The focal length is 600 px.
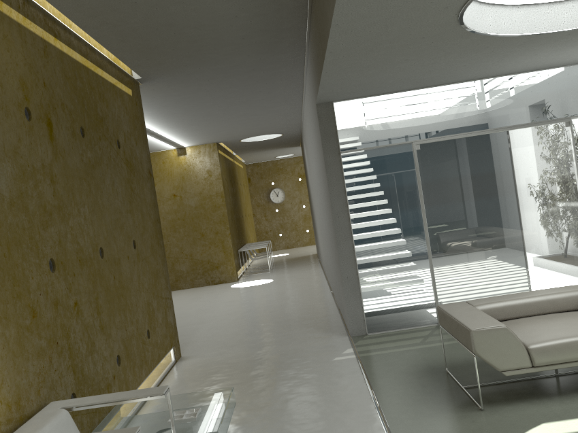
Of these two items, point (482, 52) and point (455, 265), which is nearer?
point (482, 52)

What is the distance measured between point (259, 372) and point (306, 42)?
3.47 meters

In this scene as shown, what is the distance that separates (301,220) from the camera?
22026 millimetres

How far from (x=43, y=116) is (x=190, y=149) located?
393 inches

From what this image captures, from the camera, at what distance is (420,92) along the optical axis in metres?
6.88

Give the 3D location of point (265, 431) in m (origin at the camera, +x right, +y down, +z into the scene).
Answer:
(-0.17, 1.57, 4.40)

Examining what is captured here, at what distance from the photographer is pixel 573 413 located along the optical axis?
3925 mm

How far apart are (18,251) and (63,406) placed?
926 millimetres

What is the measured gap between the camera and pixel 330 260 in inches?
365

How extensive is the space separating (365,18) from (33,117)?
7.42ft

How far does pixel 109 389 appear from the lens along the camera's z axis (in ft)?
15.2

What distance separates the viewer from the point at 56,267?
4.00 m

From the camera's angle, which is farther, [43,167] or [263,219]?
[263,219]

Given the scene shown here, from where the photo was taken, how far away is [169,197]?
46.3 feet

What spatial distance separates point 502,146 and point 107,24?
4.40m

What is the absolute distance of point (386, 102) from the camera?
6.89m

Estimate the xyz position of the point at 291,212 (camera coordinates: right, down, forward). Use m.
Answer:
(0.10, -0.15, 22.03)

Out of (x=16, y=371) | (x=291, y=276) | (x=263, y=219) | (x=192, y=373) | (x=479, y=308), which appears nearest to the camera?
(x=16, y=371)

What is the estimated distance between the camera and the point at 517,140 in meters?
6.84

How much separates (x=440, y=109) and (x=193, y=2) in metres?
3.30

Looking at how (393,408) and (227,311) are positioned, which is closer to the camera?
(393,408)

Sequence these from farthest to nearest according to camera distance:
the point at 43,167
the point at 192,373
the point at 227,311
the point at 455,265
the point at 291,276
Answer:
the point at 291,276, the point at 227,311, the point at 455,265, the point at 192,373, the point at 43,167

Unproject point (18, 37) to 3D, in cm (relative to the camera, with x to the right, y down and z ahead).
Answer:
(-177, -118, 393)
